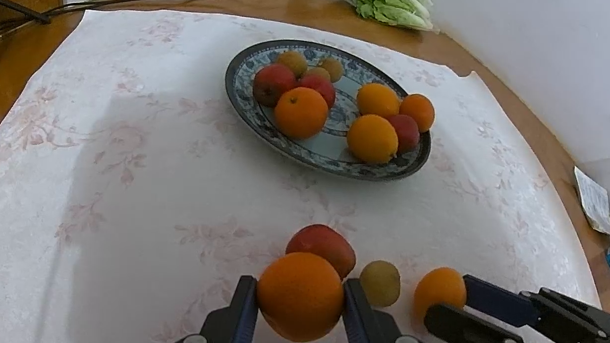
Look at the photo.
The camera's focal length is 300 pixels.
For a two-finger grasp, how wide is the orange at pixel (300, 290)?
A. 3cm
B. 2cm
C. 1cm
Answer: A
Does the blue-patterned plate at pixel (324, 151) or the small yellow fruit at pixel (379, 279) sit farther from the camera?
A. the small yellow fruit
B. the blue-patterned plate
Answer: B
